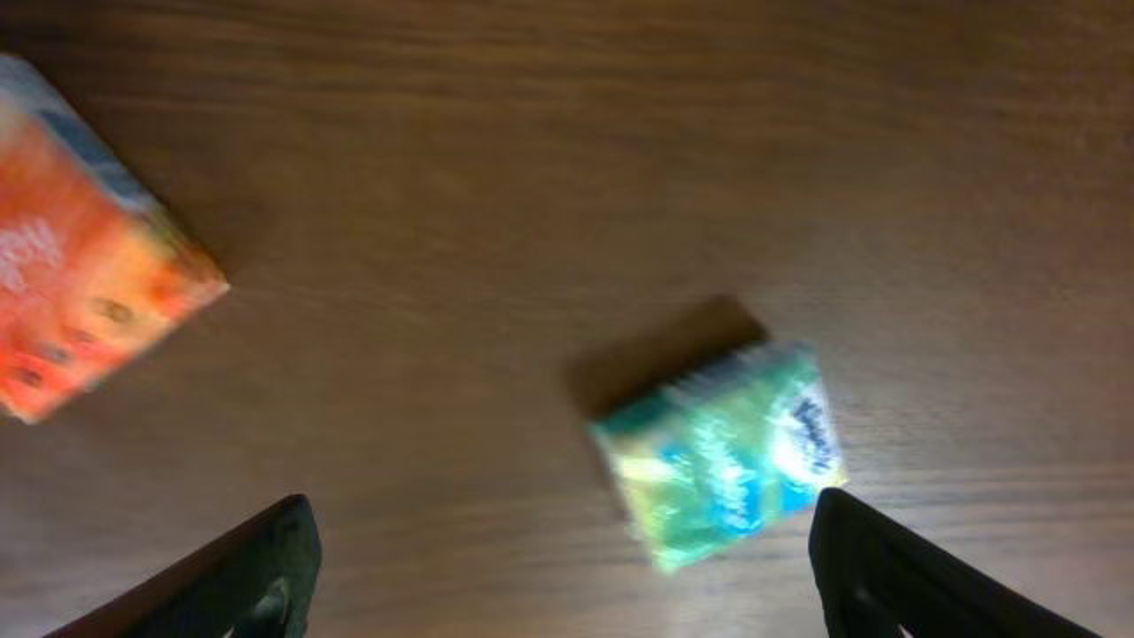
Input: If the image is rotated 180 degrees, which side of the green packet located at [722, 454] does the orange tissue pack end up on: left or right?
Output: Right
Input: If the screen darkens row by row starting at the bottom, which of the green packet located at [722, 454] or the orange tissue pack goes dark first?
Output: The green packet
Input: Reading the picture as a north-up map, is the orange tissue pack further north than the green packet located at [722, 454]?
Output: Yes
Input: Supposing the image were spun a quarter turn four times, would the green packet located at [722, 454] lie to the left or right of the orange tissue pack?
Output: Right
